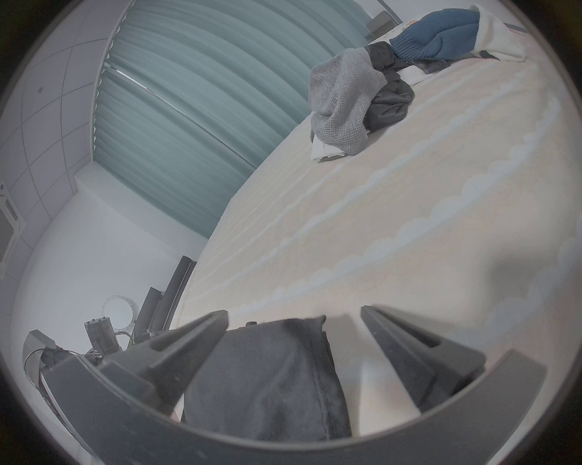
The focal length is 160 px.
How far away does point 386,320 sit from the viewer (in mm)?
68

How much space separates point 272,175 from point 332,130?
0.406m

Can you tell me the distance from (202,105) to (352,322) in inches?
68.46

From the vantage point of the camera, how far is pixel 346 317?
10.1 cm

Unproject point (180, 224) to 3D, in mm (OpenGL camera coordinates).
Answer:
(-1786, 141, -2225)

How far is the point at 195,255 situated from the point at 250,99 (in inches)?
86.88

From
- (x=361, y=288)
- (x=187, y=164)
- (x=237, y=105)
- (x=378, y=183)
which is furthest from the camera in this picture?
(x=187, y=164)

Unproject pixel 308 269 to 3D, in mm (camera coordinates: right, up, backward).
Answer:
(18, -38, -158)

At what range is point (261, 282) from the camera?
216mm

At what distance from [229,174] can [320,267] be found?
1682 mm

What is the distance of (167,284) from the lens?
186.6cm

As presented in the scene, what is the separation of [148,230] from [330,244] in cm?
270.4

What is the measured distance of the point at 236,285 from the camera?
0.908 feet

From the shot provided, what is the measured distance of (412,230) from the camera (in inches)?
3.71

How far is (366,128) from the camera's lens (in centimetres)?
19.3

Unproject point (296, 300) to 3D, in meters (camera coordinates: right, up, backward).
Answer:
(0.005, -0.066, -0.147)

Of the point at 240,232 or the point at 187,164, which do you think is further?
the point at 187,164

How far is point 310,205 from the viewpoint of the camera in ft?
0.729

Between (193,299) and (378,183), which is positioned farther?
(193,299)

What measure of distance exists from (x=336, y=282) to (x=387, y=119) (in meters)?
0.221

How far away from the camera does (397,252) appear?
97 millimetres

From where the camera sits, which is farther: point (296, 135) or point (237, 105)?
point (237, 105)

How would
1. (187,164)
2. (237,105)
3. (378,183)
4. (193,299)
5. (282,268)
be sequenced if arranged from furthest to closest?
(187,164), (237,105), (193,299), (282,268), (378,183)
